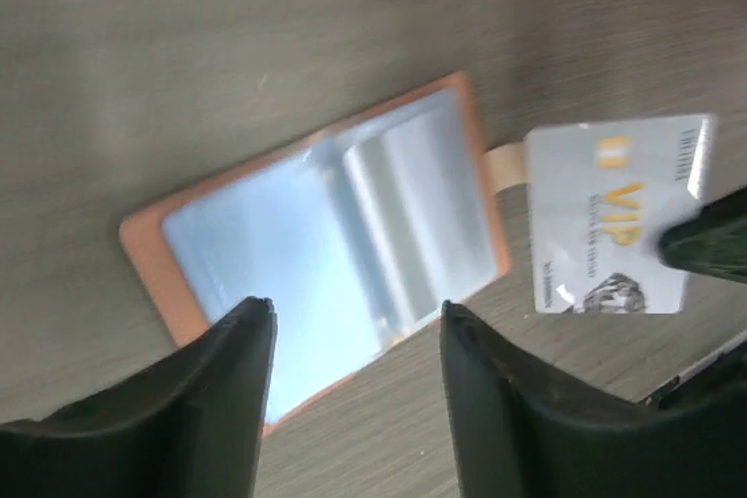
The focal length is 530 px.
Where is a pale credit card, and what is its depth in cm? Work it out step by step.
Position in the image: (614, 182)
Endpoints: (530, 214), (696, 214)
Apparent size = 696 − 530 = 166 px
Real size ≈ 5.5 cm
Distance from the camera = focal length × real size ÷ apparent size = 530 × 5.5 ÷ 166 = 17.6 cm
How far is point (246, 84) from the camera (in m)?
0.195
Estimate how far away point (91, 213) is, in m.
0.177
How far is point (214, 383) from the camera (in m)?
0.088
